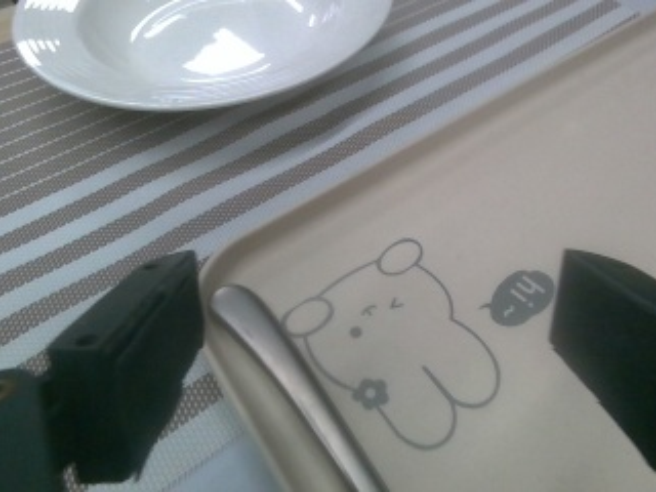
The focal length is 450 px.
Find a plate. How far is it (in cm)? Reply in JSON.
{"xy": [156, 56], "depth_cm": 26.2}
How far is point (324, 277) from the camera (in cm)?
18.5
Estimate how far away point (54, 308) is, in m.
0.179
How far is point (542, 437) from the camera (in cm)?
15.2
